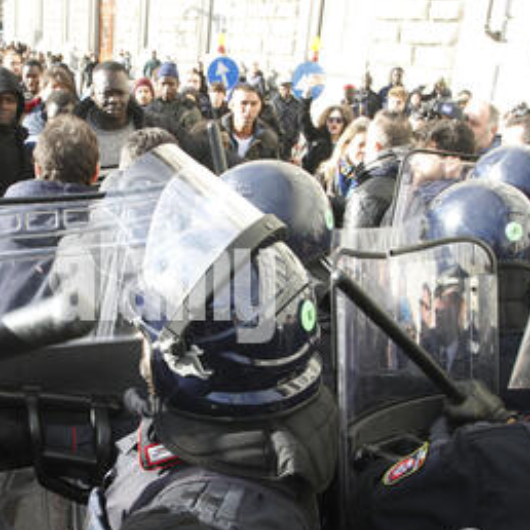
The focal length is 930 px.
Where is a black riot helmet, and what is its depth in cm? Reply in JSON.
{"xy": [222, 303], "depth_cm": 131.8}
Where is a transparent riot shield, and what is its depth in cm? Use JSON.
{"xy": [54, 372], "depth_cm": 169.9}
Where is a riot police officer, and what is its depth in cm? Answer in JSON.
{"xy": [216, 409], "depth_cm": 135.3}
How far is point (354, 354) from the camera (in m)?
1.557
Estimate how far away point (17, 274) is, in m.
1.609
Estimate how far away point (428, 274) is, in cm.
166.8
